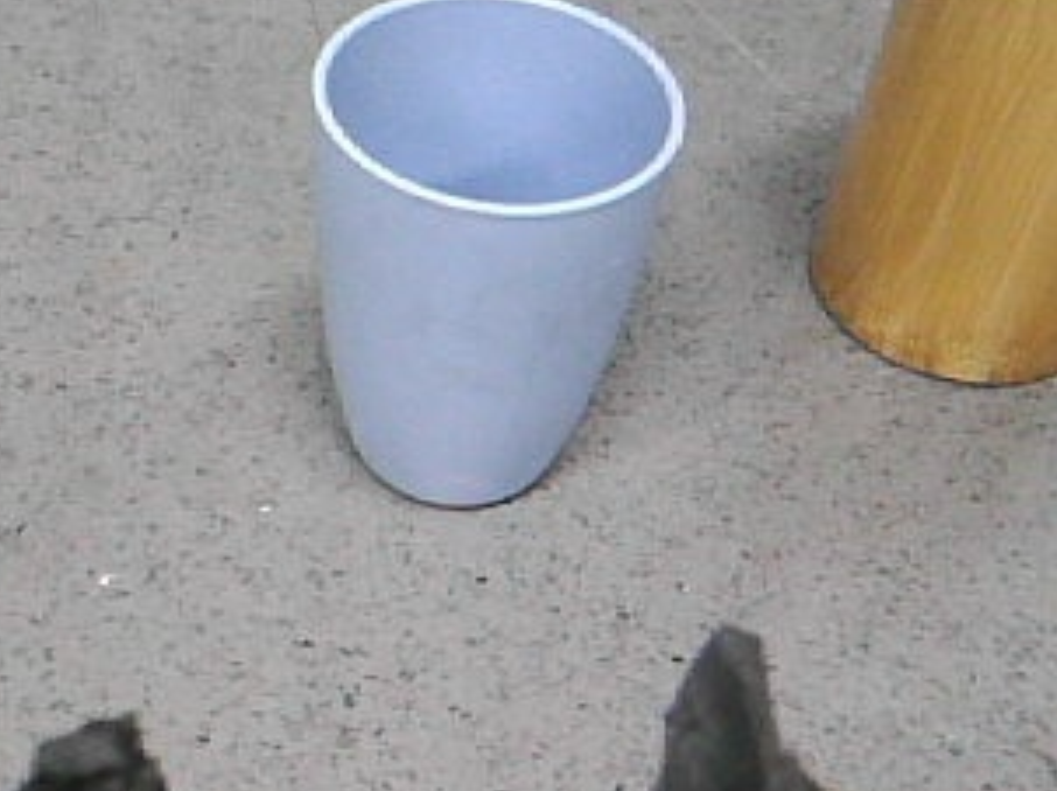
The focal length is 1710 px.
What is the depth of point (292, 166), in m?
0.507
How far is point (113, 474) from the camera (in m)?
0.420
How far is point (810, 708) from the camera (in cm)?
39.1
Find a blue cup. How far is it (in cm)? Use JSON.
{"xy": [498, 131], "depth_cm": 40.7}
